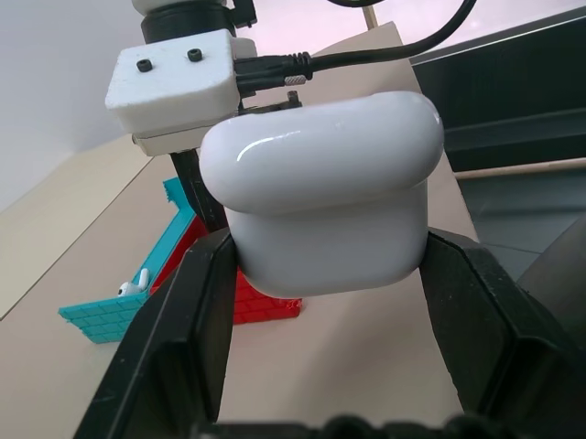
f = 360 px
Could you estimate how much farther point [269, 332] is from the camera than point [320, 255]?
Approx. 3.3 inches
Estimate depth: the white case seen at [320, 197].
Approx. 2.9 inches
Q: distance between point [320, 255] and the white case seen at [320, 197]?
Approx. 0.8 inches
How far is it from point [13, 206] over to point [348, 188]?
Approx. 30.0 inches
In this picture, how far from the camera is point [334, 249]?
Approx. 3.4 inches
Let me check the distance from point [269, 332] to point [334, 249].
Approx. 3.8 inches
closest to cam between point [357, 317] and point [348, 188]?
Point [348, 188]
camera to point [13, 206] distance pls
Approx. 25.1 inches
